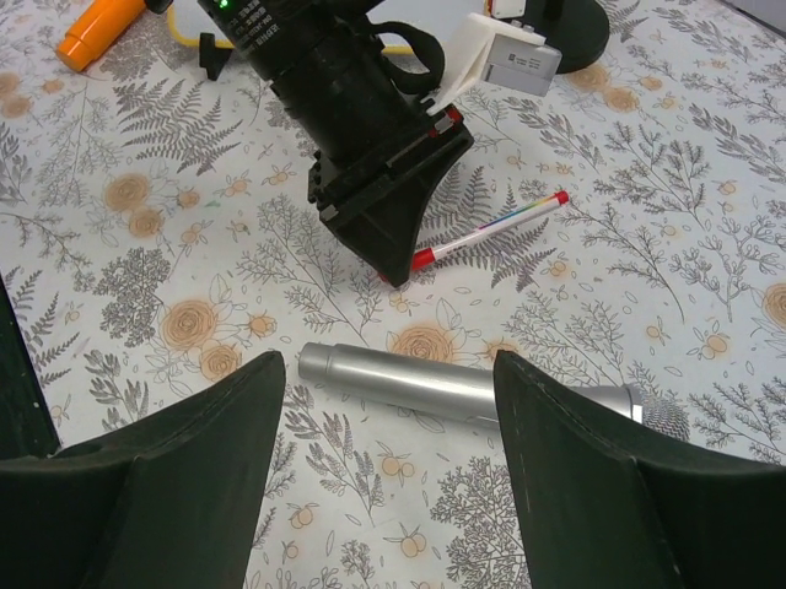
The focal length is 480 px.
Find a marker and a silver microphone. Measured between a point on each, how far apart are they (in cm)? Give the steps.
Marker: pixel (542, 207), depth ≈ 34.2 cm
Silver microphone: pixel (451, 392), depth ≈ 29.1 cm
Difference in the image plane ≈ 14.0 cm
Depth difference = 34.2 - 29.1 = 5.1 cm
Straight-line distance = √(difference in the image plane² + depth difference²) = √(14.0² + 5.1²) = 14.9 cm
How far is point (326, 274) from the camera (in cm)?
36.7
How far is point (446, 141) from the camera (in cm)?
26.9
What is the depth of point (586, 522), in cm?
8.0
